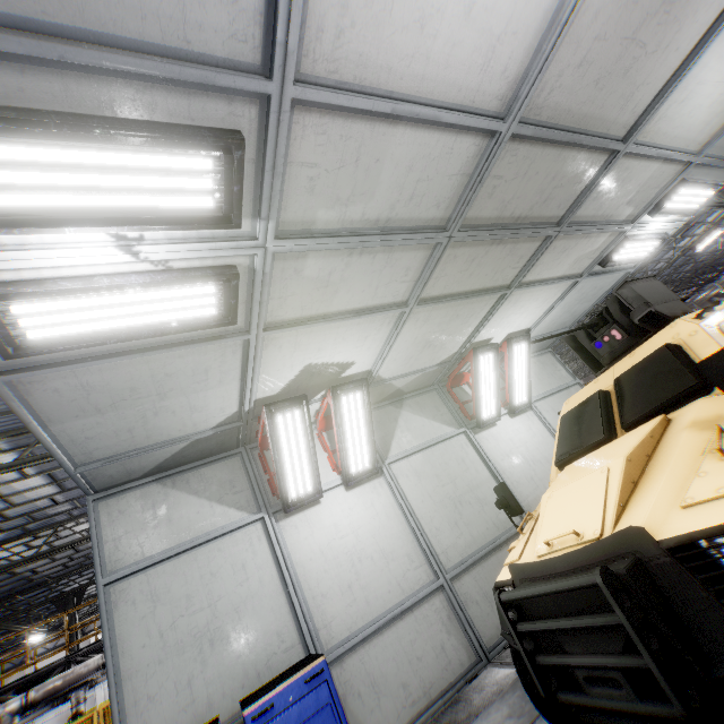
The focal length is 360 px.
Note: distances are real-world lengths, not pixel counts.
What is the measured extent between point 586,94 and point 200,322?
3.95 m

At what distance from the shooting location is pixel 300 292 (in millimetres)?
3523

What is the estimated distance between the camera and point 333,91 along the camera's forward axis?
2.20m

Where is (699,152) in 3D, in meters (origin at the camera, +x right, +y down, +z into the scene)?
(4.59, -2.85, 4.92)

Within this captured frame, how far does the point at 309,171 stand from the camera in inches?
102

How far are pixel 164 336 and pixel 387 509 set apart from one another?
4.16 m

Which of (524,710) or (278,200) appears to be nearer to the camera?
(278,200)

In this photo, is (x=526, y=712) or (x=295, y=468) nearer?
(x=526, y=712)

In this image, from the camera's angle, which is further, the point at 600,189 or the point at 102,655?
the point at 102,655

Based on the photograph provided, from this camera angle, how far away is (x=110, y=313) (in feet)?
8.66

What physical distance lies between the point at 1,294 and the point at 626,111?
5.45 meters

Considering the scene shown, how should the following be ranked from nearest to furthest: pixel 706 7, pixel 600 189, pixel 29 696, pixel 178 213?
pixel 178 213, pixel 706 7, pixel 600 189, pixel 29 696

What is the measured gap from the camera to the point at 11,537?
14.3 metres

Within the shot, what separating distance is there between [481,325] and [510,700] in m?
4.80

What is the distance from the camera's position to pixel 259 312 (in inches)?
134

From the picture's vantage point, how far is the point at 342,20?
1977mm

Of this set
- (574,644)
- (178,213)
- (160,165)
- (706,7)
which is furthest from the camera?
(706,7)

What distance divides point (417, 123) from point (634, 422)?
8.79 ft

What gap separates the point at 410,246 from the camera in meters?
3.73

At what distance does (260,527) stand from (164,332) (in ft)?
10.7

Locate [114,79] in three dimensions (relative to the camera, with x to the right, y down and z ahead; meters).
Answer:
(-1.19, -1.36, 1.75)

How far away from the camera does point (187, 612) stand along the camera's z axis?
424cm

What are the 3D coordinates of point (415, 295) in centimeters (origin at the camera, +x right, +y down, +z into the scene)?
(66, -81, 443)
